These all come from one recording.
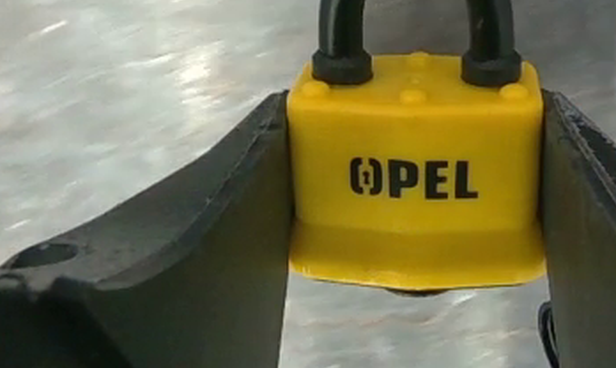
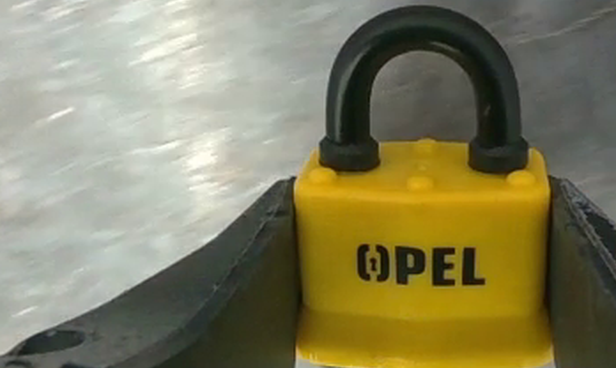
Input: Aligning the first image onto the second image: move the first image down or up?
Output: down
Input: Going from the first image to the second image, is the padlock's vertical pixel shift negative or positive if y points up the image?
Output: negative
